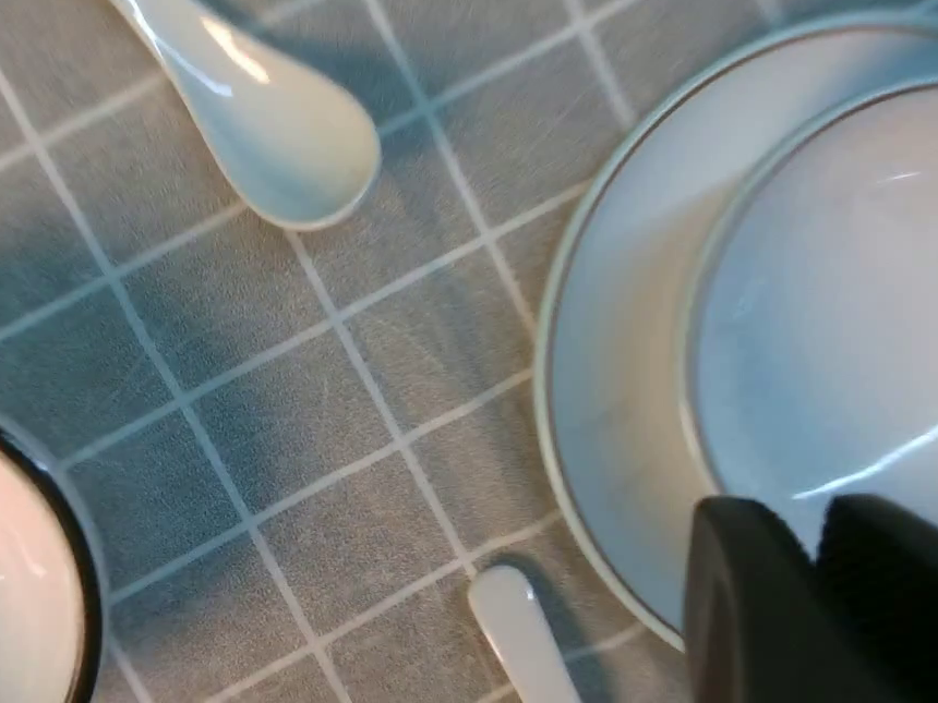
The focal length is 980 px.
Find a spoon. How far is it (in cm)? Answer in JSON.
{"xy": [505, 606], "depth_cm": 28.4}
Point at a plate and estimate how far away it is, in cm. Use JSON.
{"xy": [630, 481], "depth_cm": 27.2}
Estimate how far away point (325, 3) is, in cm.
26.8
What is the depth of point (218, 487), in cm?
27.8
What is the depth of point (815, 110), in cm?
26.9
